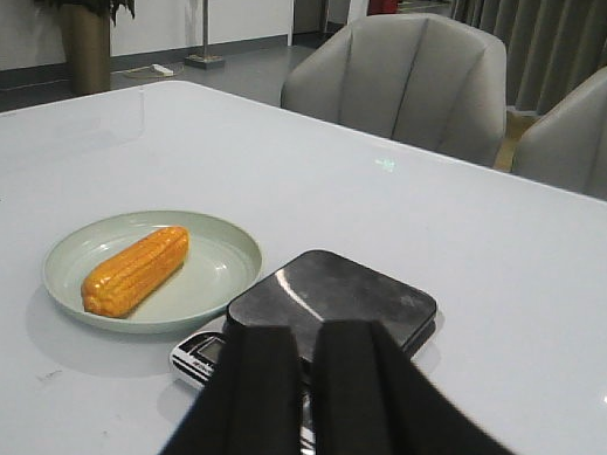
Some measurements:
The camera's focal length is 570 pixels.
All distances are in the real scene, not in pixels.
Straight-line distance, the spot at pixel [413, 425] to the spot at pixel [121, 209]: 63.9 cm.
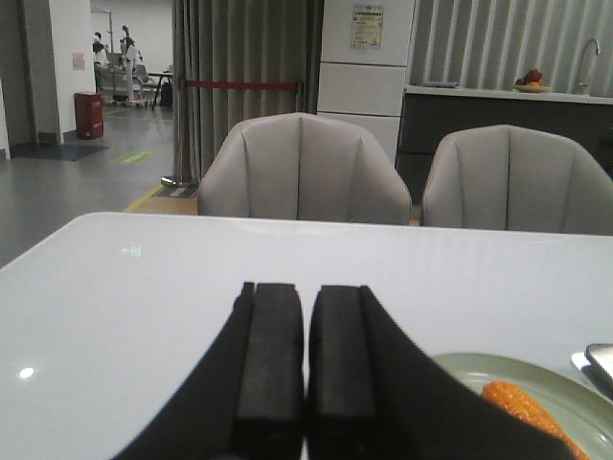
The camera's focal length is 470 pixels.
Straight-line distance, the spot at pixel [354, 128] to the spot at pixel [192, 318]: 76.3 cm.
